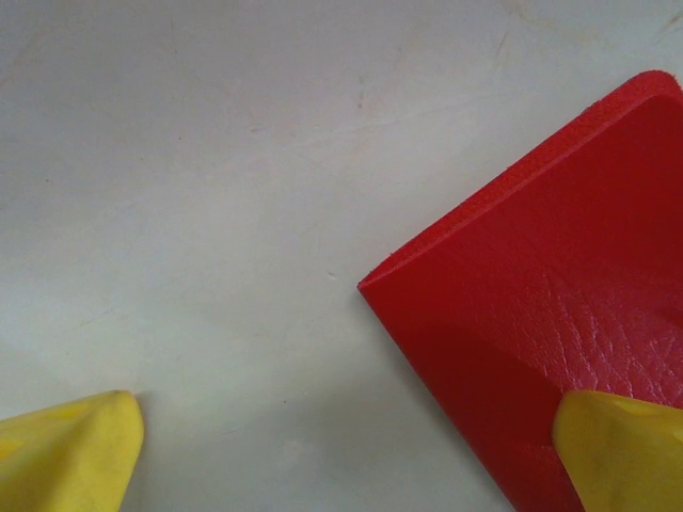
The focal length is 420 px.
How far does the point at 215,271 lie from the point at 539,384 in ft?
0.248

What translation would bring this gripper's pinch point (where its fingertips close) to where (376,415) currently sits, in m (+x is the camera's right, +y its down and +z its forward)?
(0.007, 0.004, 0.008)

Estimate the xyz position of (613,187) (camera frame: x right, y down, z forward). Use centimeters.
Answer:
(5.5, -1.4, 8.4)

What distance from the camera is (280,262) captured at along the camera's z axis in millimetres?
96

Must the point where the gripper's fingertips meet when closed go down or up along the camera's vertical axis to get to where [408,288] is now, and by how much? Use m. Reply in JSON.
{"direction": "up", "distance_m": 0.028}

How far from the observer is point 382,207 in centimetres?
9.6

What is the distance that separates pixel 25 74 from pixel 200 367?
7.4 cm

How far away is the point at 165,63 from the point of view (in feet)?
0.295

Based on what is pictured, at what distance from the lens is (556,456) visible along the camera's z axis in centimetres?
9.7

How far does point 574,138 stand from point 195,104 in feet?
0.267

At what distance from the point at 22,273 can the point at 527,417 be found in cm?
11.6

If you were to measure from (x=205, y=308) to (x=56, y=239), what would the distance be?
0.036 metres

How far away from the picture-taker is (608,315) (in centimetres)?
8.8

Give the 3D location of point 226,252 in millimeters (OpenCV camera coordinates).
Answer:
(-26, -1, 95)

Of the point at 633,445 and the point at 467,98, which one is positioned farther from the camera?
the point at 467,98

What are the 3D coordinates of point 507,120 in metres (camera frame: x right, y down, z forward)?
(0.038, -0.031, 0.096)

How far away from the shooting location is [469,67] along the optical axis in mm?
94

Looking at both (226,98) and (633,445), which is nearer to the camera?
(633,445)

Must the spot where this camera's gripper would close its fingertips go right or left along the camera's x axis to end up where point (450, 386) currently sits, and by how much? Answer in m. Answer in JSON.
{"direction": "right", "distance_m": 0.022}

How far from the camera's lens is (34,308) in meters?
0.093

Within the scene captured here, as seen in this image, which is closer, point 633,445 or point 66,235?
point 633,445

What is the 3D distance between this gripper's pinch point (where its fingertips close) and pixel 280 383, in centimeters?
1.8

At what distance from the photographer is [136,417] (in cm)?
9.3

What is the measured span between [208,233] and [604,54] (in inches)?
3.92

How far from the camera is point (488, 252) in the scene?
0.280ft
